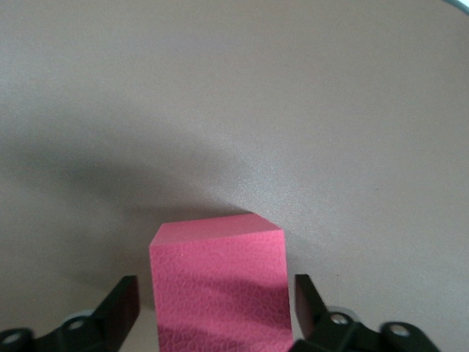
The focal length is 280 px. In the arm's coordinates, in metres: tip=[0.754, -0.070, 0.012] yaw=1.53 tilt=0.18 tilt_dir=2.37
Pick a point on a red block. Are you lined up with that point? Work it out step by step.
Red block: at (220, 279)
Where the gripper would land: (217, 280)
Error right in the picture ≈ -0.002 m
Error up in the picture ≈ 0.016 m
Picture right, in the arm's axes = (cos(yaw), sin(yaw)) = (cos(1.53), sin(1.53)) = (0.041, 0.999)
Picture up, in the arm's axes = (-sin(yaw), cos(yaw)) = (-0.999, 0.041)
Move = error right * picture right + error up * picture up = -0.002 * (0.041, 0.999) + 0.016 * (-0.999, 0.041) = (-0.016, -0.001) m
New position = tip + move = (0.754, -0.070) + (-0.016, -0.001) = (0.738, -0.071) m
Distance to move = sqrt((-0.016)^2 + (-0.001)^2) = 0.016 m
Lined up (within 0.02 m)? 0.016 < 0.02, so yes
